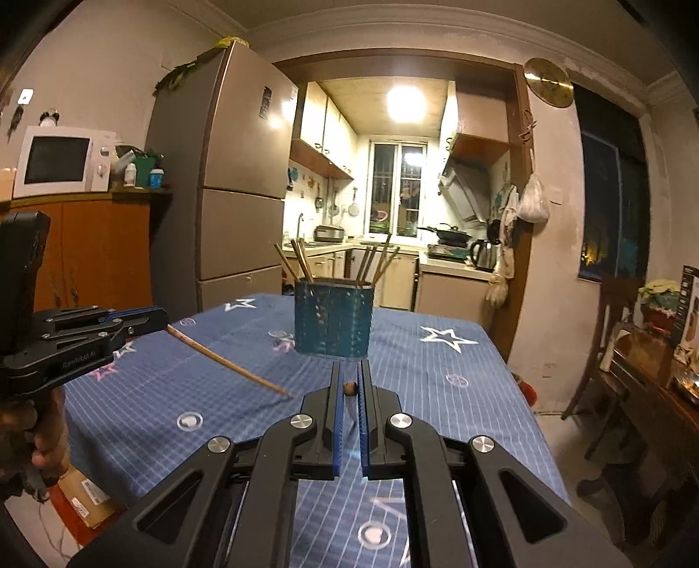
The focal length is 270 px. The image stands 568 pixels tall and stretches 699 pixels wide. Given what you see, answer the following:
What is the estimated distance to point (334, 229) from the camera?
3200 mm

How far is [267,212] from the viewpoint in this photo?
1200 millimetres

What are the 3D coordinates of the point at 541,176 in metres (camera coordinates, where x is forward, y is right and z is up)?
(1.042, 1.015, 0.639)

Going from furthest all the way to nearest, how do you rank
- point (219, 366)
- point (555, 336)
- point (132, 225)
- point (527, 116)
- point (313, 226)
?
point (313, 226) → point (555, 336) → point (527, 116) → point (132, 225) → point (219, 366)

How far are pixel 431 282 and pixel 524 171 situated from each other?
2.892 ft

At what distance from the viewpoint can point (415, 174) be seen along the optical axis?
330.4 centimetres

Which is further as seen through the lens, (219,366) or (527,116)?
(527,116)

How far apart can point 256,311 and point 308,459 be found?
71.5 centimetres

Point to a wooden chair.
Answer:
(601, 327)

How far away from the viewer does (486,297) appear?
1422 mm

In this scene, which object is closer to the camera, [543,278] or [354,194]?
[543,278]

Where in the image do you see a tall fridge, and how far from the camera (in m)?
[236, 184], 0.959 m

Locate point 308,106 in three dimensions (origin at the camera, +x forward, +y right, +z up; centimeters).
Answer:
(176.5, -32.2, 154.7)

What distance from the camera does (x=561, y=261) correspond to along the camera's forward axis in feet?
3.641

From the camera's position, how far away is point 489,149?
58.34 inches

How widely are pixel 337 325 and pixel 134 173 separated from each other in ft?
3.073

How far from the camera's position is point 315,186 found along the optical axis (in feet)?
10.206

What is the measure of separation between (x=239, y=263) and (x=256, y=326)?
568 millimetres

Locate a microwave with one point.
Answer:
[57,162]

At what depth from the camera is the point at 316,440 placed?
0.246 ft
